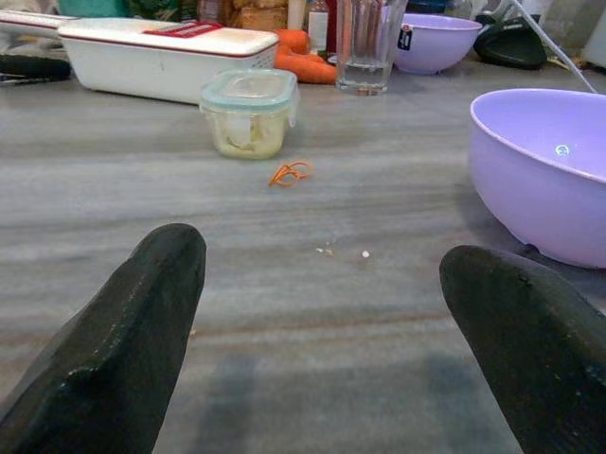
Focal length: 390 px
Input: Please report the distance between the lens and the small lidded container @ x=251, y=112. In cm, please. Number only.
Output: 26.1
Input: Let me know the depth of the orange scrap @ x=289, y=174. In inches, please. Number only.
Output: 10.8
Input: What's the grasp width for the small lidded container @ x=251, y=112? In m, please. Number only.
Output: 0.066
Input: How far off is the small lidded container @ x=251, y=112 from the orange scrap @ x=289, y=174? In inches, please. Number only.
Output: 2.0
